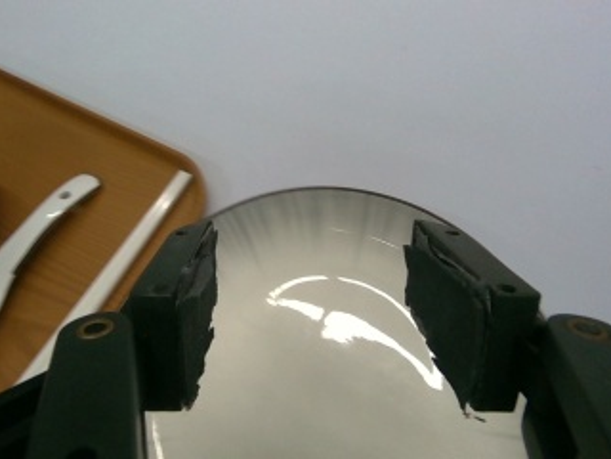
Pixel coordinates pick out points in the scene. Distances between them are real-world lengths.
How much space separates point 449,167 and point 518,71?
7.9cm

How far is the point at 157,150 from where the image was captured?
23.9 cm

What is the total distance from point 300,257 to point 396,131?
0.316ft

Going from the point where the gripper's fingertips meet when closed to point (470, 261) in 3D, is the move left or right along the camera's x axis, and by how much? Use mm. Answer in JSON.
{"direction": "right", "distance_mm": 31}

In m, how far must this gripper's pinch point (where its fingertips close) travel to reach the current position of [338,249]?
0.09

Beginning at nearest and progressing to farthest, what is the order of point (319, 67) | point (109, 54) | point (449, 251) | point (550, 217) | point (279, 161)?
point (449, 251) < point (550, 217) < point (279, 161) < point (319, 67) < point (109, 54)

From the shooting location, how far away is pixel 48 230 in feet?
0.74

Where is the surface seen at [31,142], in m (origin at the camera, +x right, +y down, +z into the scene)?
(-0.182, -0.058, 0.262)

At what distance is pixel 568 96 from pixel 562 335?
0.723 feet

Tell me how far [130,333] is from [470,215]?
0.19 metres

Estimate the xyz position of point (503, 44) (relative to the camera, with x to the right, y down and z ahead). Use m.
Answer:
(0.120, -0.112, 0.260)

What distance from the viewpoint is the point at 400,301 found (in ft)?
0.62

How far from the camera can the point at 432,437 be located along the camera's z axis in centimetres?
16.4

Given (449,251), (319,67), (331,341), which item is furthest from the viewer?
(319,67)

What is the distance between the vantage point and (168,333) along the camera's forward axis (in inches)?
2.73

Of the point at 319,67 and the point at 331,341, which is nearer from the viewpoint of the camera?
the point at 331,341

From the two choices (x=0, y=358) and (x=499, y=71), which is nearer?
(x=0, y=358)

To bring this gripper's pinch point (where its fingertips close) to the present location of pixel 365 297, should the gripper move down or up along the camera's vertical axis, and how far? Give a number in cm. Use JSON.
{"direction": "down", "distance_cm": 2.5}

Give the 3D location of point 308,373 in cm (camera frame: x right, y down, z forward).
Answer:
(0.1, 6.3, 18.3)

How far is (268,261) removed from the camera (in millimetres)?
200

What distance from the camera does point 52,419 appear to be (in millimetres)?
49

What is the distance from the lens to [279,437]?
0.17m

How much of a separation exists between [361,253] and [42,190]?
0.20m

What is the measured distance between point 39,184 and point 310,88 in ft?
0.59

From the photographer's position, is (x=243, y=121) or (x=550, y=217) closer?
(x=550, y=217)

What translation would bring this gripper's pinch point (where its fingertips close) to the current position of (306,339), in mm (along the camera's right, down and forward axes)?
(-1, 43, 75)

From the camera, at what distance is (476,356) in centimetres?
7.4
